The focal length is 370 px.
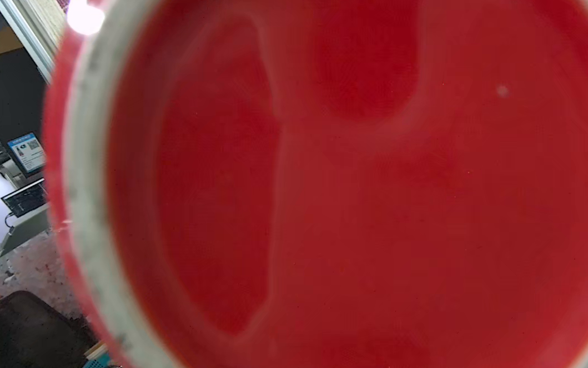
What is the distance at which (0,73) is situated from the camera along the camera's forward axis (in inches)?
32.37

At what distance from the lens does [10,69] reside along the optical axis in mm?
824

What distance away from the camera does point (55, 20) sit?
2.449 ft

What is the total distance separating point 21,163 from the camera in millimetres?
879

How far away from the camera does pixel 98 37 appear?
4.9 centimetres

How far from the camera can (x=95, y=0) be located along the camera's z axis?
0.049 meters

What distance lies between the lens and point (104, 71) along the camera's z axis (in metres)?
0.050

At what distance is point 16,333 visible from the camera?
1.836 m
